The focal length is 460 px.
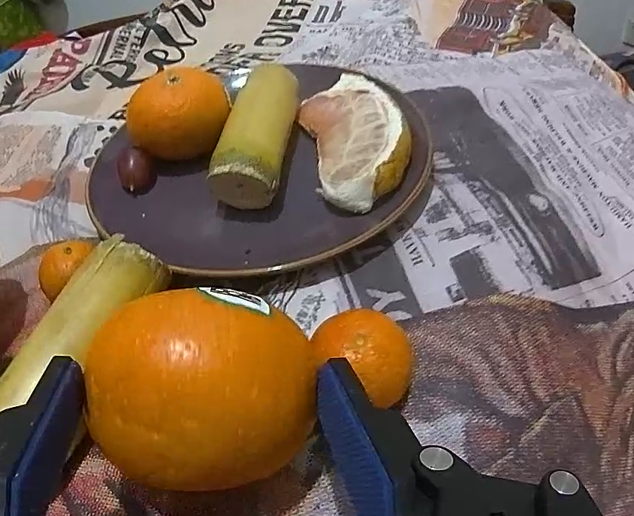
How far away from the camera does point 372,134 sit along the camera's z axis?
0.751ft

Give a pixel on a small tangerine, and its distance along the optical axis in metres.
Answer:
(364, 357), 0.142 metres

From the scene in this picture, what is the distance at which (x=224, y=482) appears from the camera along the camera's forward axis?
0.106 m

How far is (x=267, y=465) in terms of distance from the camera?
0.359 feet

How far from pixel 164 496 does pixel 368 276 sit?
0.389ft

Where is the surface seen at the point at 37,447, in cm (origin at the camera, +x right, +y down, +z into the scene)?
(-5.1, 3.7, 7.2)

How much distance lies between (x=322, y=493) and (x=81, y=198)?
212 millimetres

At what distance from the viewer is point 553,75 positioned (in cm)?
33.9

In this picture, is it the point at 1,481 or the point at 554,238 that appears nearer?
the point at 1,481

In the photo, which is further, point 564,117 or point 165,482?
point 564,117

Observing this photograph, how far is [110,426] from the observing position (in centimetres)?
10.0

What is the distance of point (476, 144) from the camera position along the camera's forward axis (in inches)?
10.41

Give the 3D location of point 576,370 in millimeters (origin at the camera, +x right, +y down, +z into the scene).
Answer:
(112, 45, 170)

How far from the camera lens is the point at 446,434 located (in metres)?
0.148

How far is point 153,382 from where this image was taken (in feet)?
0.324

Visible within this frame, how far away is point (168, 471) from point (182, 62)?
1.405 ft

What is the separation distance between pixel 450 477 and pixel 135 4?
1755mm

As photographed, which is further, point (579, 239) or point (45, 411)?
point (579, 239)
